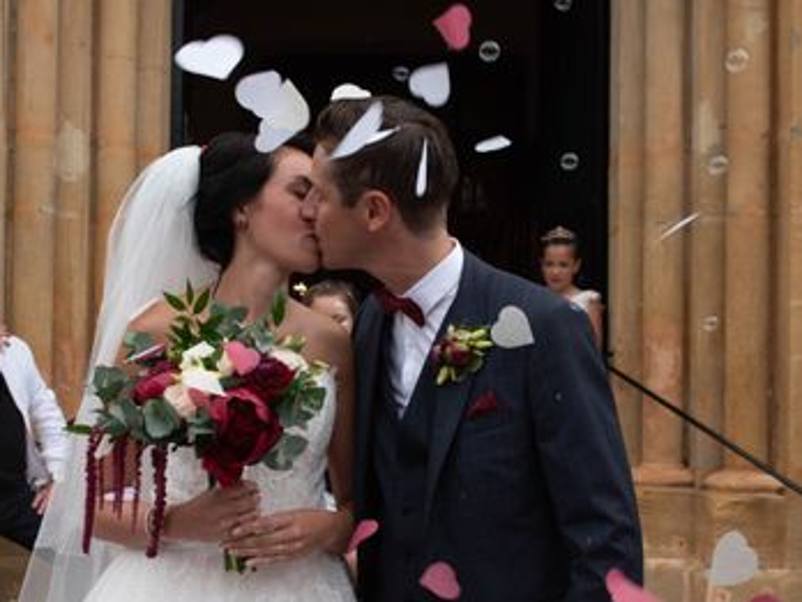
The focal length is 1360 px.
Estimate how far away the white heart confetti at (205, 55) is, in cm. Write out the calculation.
Opposite edges: (174, 56), (243, 56)
Actual size ≈ 17.0 cm
Size in pixels = 243 - 174 = 69 px
Depth = focal length · actual size / size in pixels = 1360 · 17.0 / 69 = 335.1 cm
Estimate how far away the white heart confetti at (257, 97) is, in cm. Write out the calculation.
Opposite edges: (258, 72), (258, 118)
Actual size ≈ 9.7 cm
Size in pixels = 118 - 72 = 46 px
Depth = focal length · actual size / size in pixels = 1360 · 9.7 / 46 = 286.8 cm
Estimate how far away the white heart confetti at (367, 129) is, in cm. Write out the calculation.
Opposite edges: (333, 159), (393, 128)
Actual size ≈ 12.4 cm
Size in pixels = √((393 - 333)² + (159 - 128)²) = 68 px
Depth = focal length · actual size / size in pixels = 1360 · 12.4 / 68 = 248.0 cm
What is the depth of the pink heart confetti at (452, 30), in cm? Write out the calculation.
Opposite edges: (454, 3), (454, 51)
Actual size ≈ 11.4 cm
Size in pixels = 51 - 3 = 48 px
Depth = focal length · actual size / size in pixels = 1360 · 11.4 / 48 = 323.0 cm
